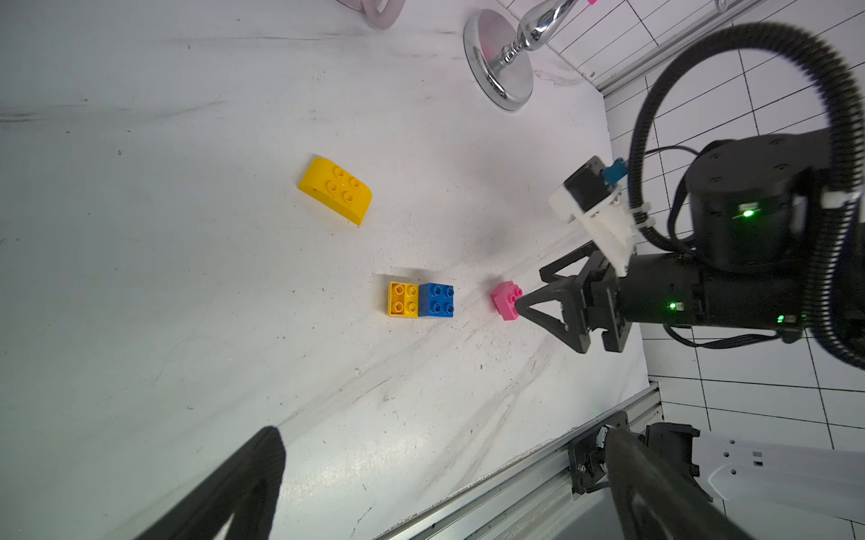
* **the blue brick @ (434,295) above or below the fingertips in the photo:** above
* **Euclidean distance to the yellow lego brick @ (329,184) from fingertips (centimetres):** 24.2
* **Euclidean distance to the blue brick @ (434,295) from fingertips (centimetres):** 21.2
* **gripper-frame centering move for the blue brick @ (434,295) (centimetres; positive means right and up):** [-1.3, -7.0]
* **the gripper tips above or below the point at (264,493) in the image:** above
